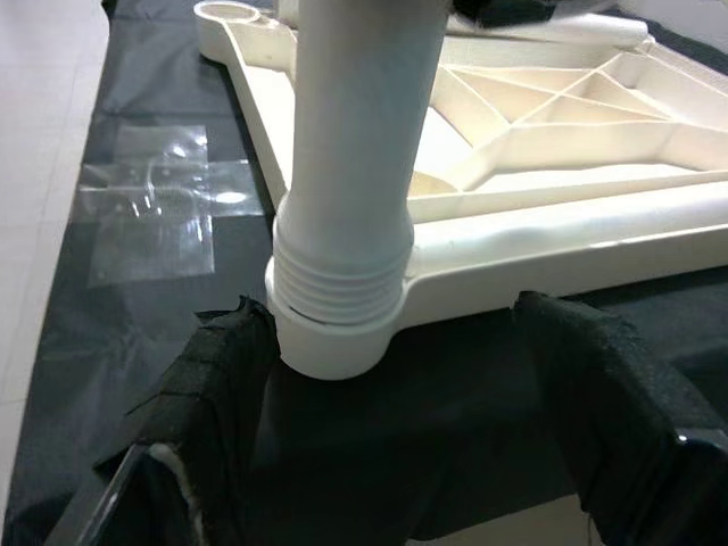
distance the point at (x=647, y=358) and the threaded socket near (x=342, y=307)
3.8 in
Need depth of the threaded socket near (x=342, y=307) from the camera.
6.0 in
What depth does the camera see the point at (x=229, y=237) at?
9.3 in
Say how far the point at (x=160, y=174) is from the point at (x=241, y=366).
8.8 in
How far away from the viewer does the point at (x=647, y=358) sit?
2.7 in
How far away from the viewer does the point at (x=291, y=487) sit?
6.5 in
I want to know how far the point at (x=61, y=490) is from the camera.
5.5 in
